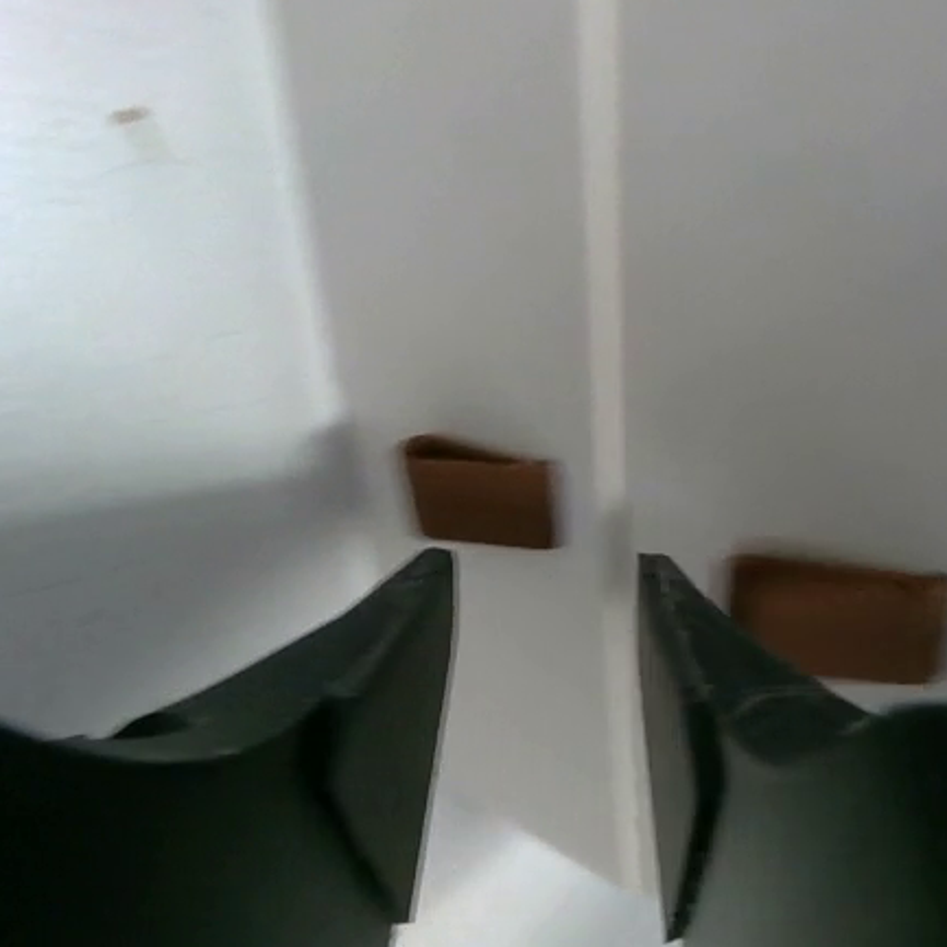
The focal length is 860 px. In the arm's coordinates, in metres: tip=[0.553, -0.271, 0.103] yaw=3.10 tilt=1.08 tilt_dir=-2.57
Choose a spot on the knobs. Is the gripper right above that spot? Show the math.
Knobs: at (475, 495)
Where the gripper would land: (262, 485)
Gap right in the picture ≈ 0.018 m
Gap up in the picture ≈ 0.002 m
Picture right, in the arm's axes = (cos(yaw), sin(yaw)) = (cos(3.10), sin(3.10)) = (-0.999, 0.042)
Picture up, in the arm's axes = (-sin(yaw), cos(yaw)) = (-0.042, -0.999)
Move = gap right × picture right + gap up × picture up = 0.018 × (-0.999, 0.042) + 0.002 × (-0.042, -0.999) = (-0.018, -0.001) m
Target = tip + move = (0.553, -0.271) + (-0.018, -0.001) = (0.535, -0.272) m
Distance to move = √((-0.018)² + (-0.001)²) = 0.018 m
Lined up (within 0.02 m)? 0.018 < 0.02, so yes
